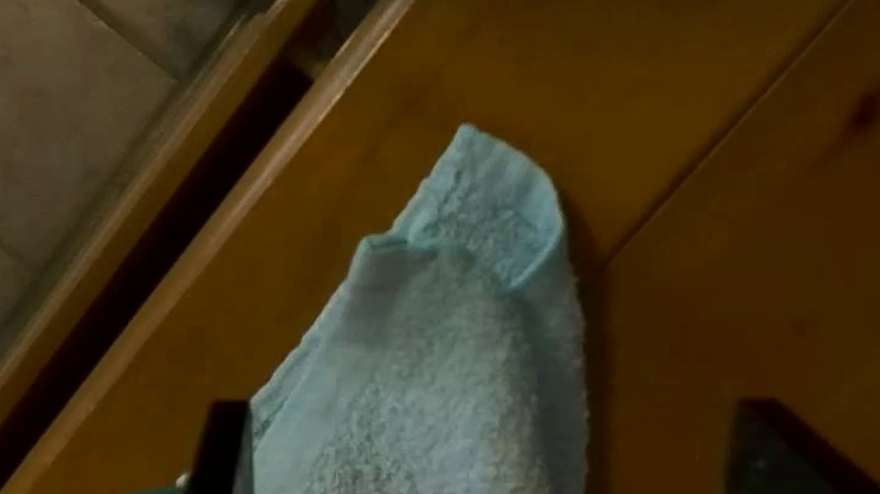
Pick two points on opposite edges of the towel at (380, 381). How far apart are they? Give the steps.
Real size: about 8.7 cm
Opposite edges: (267, 383), (583, 379)
Apparent size = sqrt((583 - 267)^2 + (383 - 379)^2) = 316 px
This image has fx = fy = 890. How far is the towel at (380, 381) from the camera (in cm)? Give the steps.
Depth = focal length * real size / apparent size = 890 * 8.7 / 316 = 24.5 cm
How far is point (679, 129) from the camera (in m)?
0.230
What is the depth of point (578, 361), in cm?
24.2
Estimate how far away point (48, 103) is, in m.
1.163
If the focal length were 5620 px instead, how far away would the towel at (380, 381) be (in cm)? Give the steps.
Depth = focal length * real size / apparent size = 5620 * 8.7 / 316 = 154.7 cm
